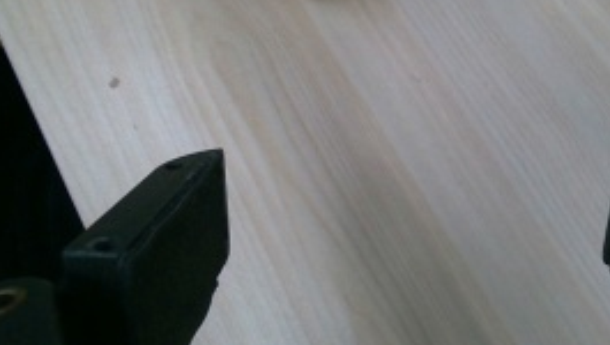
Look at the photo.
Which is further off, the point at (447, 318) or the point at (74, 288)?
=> The point at (447, 318)
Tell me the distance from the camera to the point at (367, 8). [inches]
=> 7.2 inches
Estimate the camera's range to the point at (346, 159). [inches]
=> 6.9 inches
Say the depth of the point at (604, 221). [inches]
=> 6.2 inches
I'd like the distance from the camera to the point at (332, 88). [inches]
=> 7.1 inches
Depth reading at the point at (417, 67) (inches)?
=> 6.9 inches
